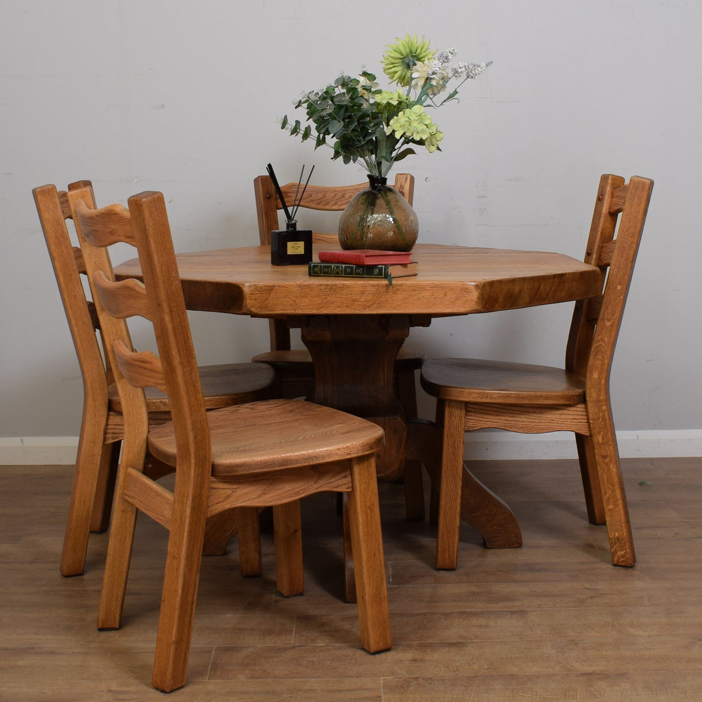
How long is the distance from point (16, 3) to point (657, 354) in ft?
8.58

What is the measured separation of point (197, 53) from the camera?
282 cm

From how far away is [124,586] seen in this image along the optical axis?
5.68 feet

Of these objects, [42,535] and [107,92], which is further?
[107,92]

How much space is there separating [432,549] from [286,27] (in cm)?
184

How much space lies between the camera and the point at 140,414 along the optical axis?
168 centimetres

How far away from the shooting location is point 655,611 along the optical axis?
6.02ft

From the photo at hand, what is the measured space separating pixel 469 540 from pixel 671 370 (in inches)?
48.1

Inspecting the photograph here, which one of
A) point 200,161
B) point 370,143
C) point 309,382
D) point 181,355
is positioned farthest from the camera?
point 200,161

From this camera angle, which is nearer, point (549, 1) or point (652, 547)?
point (652, 547)

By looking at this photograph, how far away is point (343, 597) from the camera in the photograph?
1.92 metres

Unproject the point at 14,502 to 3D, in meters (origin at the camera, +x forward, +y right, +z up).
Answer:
(2.61, -1.10, -0.49)

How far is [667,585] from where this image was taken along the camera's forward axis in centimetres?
197

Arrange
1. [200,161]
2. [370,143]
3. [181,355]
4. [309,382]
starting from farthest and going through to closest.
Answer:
[200,161], [309,382], [370,143], [181,355]

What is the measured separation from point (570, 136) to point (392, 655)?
197 cm

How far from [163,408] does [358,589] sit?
27.0 inches

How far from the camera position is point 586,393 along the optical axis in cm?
202

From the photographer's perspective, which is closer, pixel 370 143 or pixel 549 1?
pixel 370 143

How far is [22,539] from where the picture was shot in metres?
2.29

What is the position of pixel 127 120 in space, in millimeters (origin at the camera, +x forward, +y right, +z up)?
(2845, -793, 817)

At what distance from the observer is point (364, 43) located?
2.81m

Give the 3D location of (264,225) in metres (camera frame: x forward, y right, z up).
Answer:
(2.73, -0.30, 0.43)

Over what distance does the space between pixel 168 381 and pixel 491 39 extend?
1968 mm
